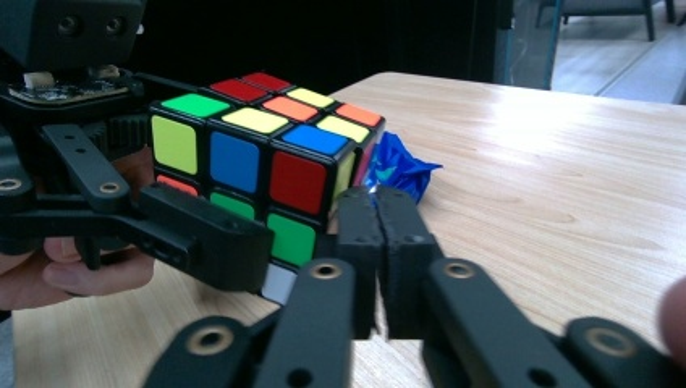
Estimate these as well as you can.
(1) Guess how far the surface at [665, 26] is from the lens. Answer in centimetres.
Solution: 257.1 centimetres
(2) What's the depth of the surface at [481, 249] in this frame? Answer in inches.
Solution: 9.9 inches
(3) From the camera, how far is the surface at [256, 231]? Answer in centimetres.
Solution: 9.6 centimetres
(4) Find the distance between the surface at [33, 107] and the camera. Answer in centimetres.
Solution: 11.6 centimetres
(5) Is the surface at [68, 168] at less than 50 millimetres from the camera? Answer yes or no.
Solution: No
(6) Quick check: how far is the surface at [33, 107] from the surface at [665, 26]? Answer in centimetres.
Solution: 368.6 centimetres
